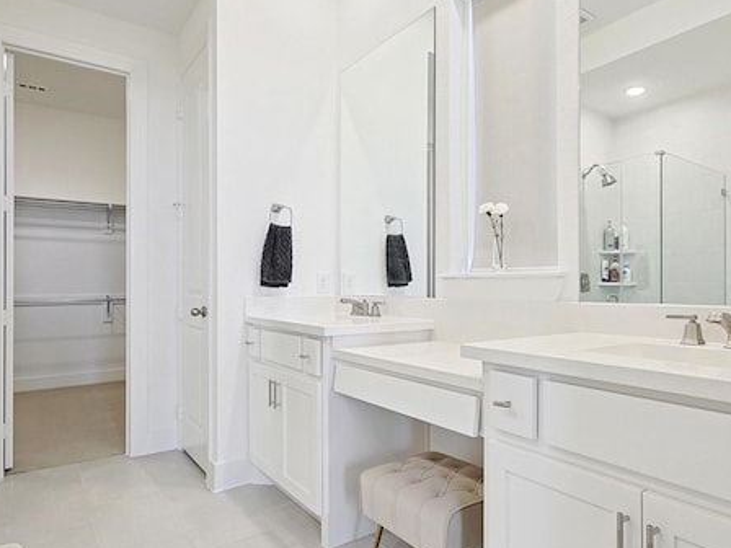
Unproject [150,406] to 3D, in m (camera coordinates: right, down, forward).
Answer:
(-1.32, 0.83, 3.36)

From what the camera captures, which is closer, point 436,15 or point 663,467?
point 663,467

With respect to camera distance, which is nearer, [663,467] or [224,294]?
[663,467]

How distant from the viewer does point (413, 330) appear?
2.23 meters

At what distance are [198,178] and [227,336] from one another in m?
0.97

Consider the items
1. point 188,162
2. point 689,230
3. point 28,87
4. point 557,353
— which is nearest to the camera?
point 557,353

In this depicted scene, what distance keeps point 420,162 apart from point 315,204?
80 centimetres

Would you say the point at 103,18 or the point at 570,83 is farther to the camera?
the point at 103,18

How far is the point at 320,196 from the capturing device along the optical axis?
3.01 m

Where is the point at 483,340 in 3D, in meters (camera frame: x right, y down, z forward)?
(0.48, 0.27, 2.02)

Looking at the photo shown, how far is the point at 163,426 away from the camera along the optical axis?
3396 mm

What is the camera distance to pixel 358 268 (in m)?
2.87

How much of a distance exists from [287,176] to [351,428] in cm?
148

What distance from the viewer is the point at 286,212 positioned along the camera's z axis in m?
2.87

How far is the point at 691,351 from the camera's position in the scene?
1229 millimetres

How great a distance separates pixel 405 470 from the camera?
1.82 meters

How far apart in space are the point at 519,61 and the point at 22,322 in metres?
5.27

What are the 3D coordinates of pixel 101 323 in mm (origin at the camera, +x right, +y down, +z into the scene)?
(-2693, 518, 5632)

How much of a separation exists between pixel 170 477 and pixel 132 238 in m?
1.43

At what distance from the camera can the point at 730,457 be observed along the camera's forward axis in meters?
0.79

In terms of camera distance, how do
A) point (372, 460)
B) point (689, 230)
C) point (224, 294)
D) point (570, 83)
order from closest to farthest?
point (689, 230), point (570, 83), point (372, 460), point (224, 294)

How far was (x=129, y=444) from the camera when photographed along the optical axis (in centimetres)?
328

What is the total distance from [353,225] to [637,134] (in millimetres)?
1647
